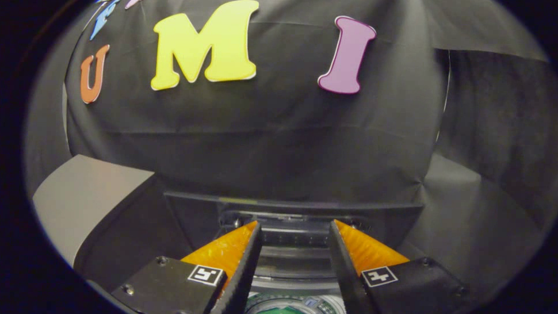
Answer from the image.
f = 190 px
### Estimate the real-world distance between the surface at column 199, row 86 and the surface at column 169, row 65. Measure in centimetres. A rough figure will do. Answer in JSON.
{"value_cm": 14}

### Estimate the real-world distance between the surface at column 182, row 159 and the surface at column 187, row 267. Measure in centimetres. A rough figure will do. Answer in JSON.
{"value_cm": 59}

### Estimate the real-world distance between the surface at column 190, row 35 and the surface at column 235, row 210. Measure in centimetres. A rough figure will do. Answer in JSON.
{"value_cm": 53}

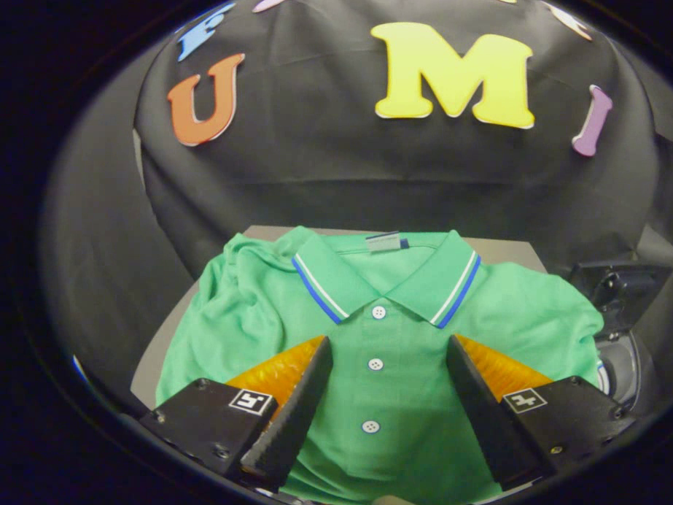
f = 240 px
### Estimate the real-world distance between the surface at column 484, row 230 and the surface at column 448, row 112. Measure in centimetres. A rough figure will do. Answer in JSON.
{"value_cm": 42}

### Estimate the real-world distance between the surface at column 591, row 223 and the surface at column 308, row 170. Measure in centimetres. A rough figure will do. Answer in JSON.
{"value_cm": 96}

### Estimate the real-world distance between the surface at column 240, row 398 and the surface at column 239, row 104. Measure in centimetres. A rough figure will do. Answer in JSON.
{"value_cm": 71}

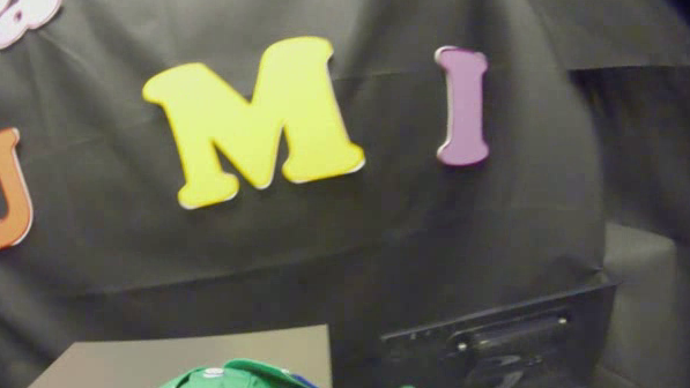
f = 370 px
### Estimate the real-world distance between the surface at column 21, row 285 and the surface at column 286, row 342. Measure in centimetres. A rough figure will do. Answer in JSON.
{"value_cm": 66}

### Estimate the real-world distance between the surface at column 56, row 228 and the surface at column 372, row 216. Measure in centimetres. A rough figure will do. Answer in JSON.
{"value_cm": 63}

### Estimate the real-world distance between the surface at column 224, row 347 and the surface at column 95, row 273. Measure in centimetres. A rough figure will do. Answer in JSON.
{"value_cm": 43}

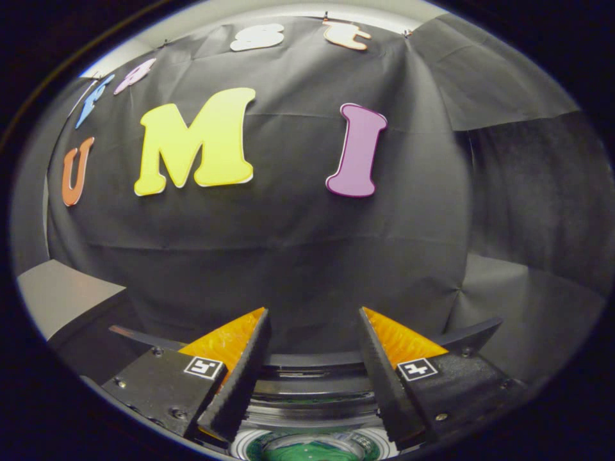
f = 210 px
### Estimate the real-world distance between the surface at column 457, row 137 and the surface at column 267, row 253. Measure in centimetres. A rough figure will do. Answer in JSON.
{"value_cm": 64}

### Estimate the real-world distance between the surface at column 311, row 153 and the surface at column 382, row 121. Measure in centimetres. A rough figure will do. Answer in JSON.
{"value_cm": 23}

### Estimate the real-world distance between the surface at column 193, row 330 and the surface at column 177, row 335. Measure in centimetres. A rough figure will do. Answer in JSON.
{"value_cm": 9}

